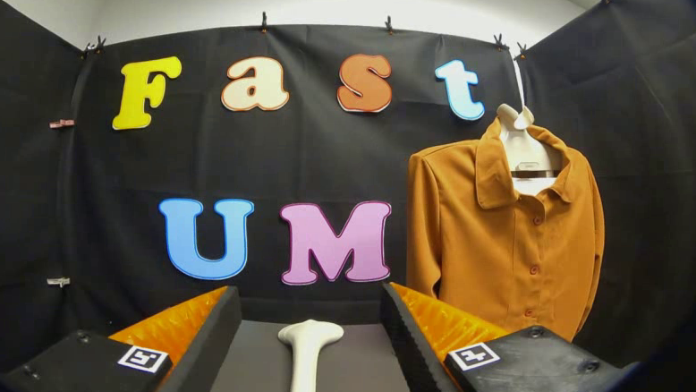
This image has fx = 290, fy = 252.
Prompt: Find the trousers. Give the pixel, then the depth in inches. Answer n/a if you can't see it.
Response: n/a

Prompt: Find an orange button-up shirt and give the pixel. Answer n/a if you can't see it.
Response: (508, 235)

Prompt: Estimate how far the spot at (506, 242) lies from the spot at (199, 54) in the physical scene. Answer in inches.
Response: 46.1 in.

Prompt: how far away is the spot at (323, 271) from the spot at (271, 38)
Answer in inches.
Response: 39.0 in.

